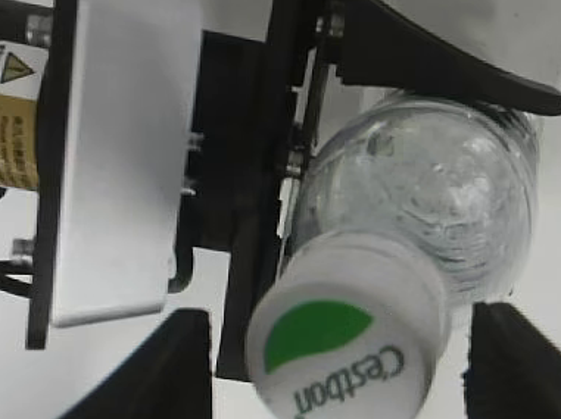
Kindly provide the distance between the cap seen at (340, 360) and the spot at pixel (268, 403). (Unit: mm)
17 mm
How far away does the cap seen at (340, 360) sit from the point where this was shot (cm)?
12.2 cm
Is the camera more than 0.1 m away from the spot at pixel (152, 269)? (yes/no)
yes
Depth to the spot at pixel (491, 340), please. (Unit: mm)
102 mm
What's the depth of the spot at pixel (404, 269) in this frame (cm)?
12.4 cm
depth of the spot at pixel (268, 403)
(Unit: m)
0.130 m
